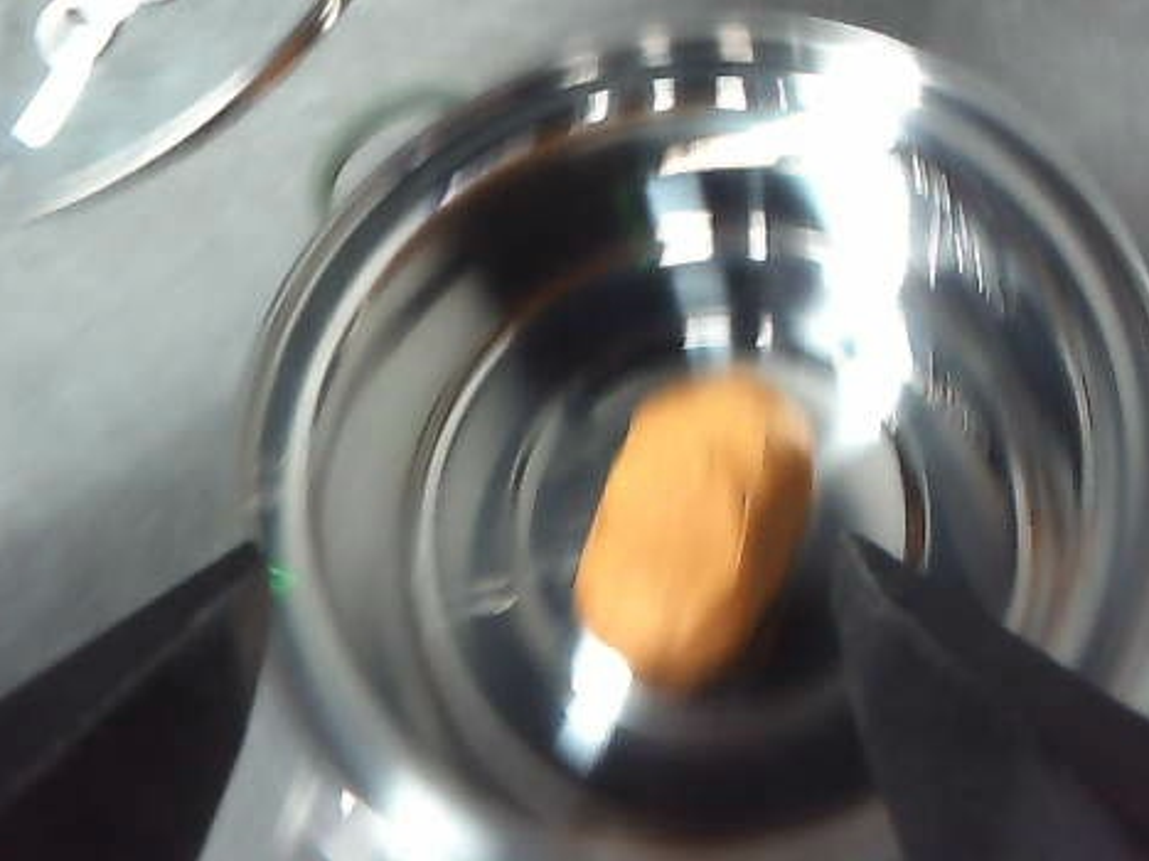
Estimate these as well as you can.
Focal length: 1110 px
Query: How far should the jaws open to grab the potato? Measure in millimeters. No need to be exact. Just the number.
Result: 58
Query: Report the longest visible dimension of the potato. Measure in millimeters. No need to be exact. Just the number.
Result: 91
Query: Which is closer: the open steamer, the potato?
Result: potato
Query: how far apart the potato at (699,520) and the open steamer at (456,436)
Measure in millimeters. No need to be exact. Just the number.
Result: 116
